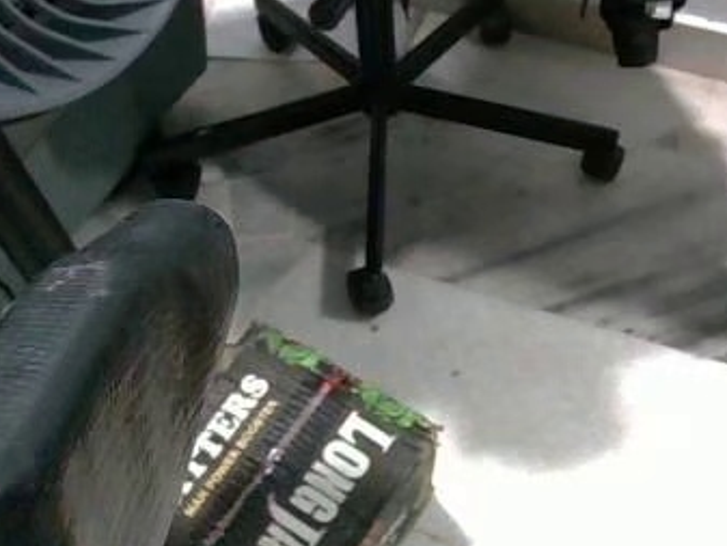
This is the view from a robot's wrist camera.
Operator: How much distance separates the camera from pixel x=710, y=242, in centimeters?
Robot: 100.8 centimeters
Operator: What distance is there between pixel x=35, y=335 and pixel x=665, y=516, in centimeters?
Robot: 84.6 centimeters
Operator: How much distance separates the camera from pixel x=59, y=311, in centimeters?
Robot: 7.3 centimeters
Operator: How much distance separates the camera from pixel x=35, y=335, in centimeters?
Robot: 7.0 centimeters
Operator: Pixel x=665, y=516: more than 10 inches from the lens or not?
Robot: yes
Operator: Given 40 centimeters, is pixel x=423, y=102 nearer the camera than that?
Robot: no
